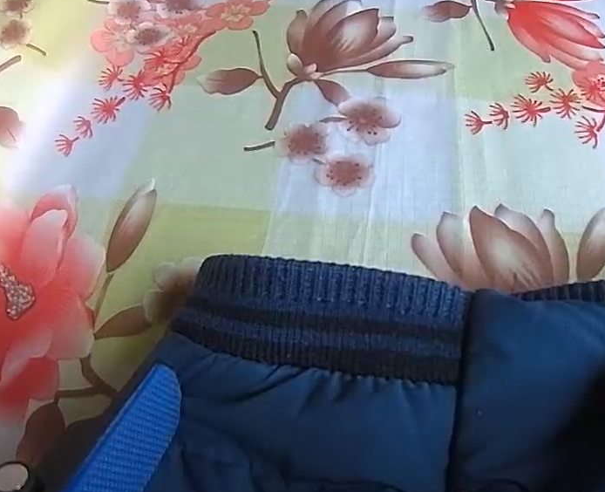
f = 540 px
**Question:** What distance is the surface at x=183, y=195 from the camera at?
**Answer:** Roughly 18.0 centimetres from the viewpoint.

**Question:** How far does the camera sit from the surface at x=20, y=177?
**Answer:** Approximately 18.7 centimetres.

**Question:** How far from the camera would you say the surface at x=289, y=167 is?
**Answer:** It's 18.0 centimetres away.

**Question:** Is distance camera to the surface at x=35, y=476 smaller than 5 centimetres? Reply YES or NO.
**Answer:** NO

